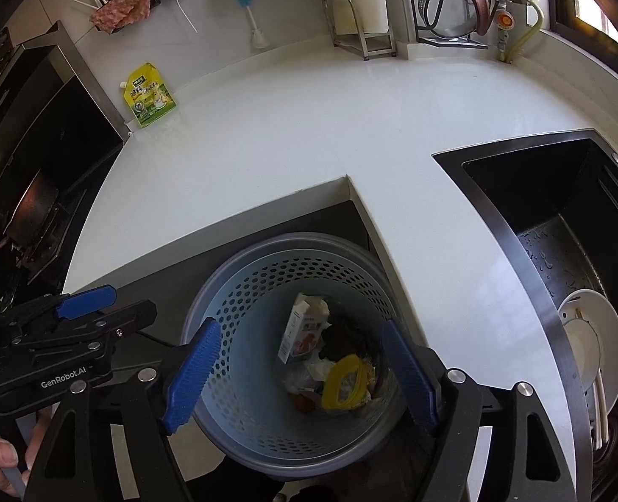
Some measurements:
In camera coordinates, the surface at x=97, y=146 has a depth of 0.547 m.
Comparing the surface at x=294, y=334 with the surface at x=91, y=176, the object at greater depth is the surface at x=91, y=176.
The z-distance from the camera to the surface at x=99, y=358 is 0.088 m.
